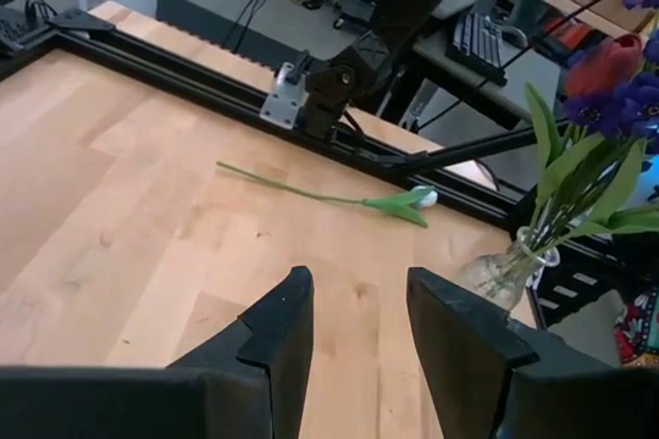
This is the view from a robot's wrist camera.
[request] The broad green leaf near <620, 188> should sit in the middle of the final image. Adding canvas is not allowed, only trimming: which side, left or right?
[reply] Left
[request] If the lens is focused on the vase, should I tell the photographer to turn the focus nearer or farther to sharpen the purple flower near <593, 111>?
[reply] Nearer
[request] With left and right reversed by mistake, which of the broad green leaf or the vase would be picked as 'the one on the left'?
[reply] The broad green leaf
[request] Should a person facing the camera turn left to look at the purple flower near <593, 111>?
[reply] Yes
